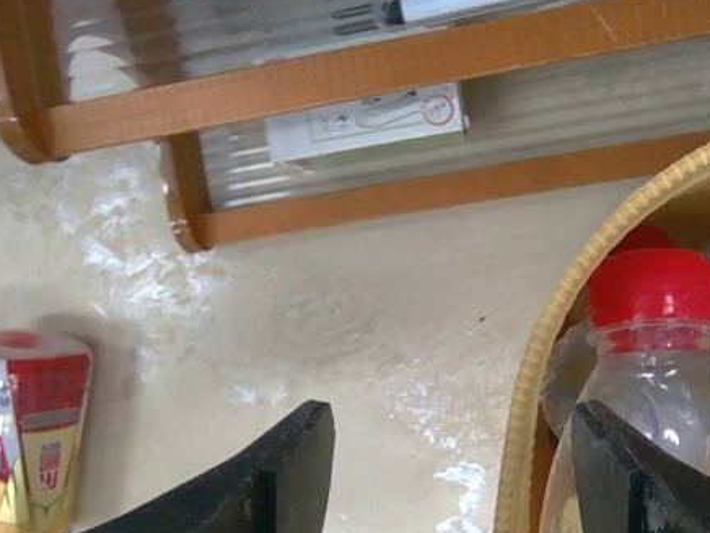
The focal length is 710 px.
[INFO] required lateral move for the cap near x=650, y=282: right
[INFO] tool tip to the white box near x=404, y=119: 0.273 meters
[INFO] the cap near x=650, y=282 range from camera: 0.167 meters
